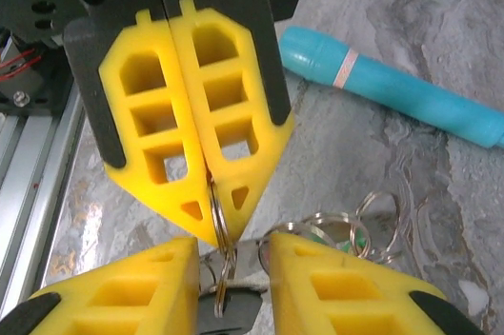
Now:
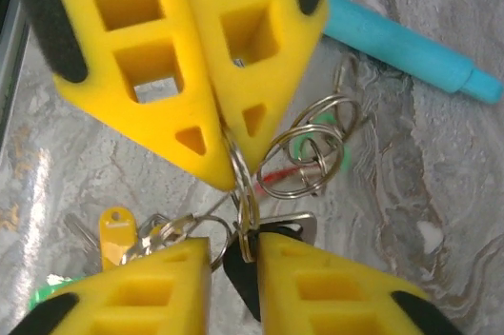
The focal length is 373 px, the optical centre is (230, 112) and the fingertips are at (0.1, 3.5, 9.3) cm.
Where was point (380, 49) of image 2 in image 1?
[411, 107]
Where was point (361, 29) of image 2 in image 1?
[390, 88]
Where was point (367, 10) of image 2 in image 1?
[395, 70]
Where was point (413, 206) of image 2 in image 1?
[453, 263]
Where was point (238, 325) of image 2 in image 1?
out of view
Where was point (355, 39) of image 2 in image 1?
[386, 97]
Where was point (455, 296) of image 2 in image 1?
out of view
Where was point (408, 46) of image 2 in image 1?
[438, 103]
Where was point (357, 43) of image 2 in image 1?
[388, 101]
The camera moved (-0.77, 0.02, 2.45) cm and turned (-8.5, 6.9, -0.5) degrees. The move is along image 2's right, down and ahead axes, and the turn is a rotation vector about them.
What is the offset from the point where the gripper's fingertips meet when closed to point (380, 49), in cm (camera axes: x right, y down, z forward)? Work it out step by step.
In image 1: (411, 107)
Lens distortion: small
Without the rotation = (411, 107) rotated by (8.5, -6.9, 0.5) degrees = (360, 54)
Parallax in x = 360 - 380 = -20 px
Pixels from centre = 360 - 230 = 130 px
Depth = (focal length * move right - pixels from centre * move ahead) / parallax = (373 * (-0.77) - 130 * 2.45) / (-20) = (-287.21 - 318.5) / (-20) = -605.71 / (-20) = 30.3 cm
Right of the camera = (x - centre x) * depth / focal length = (380 - 230) * 30.3 / 373 = 12.2 cm
Down from the camera = (y - centre y) * depth / focal length = (49 - 112) * 30.3 / 373 = -5.1 cm
Offset = (right, down, depth) - fingertips = (12.2, -5.1, 30.3) - (0.1, 3.5, 9.3) = (12.1, -8.6, 21.0) cm
Is that point where the fingertips would close? no
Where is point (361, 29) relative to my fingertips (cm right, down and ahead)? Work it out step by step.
In image 1: (390, 88)
Lens distortion: small
Without the rotation = (390, 88) rotated by (8.5, -6.9, 0.5) degrees = (342, 35)
Parallax in x = 342 - 361 = -19 px
Pixels from centre = 342 - 230 = 112 px
Depth = (focal length * move right - pixels from centre * move ahead) / parallax = (373 * (-0.77) - 112 * 2.45) / (-19) = (-287.21 - 274.4) / (-19) = -561.61 / (-19) = 29.6 cm
Right of the camera = (x - centre x) * depth / focal length = (361 - 230) * 29.6 / 373 = 10.4 cm
Down from the camera = (y - centre y) * depth / focal length = (29 - 112) * 29.6 / 373 = -6.6 cm
Offset = (right, down, depth) - fingertips = (10.4, -6.6, 29.6) - (0.1, 3.5, 9.3) = (10.3, -10.1, 20.3) cm
Is that point where the fingertips would close? no
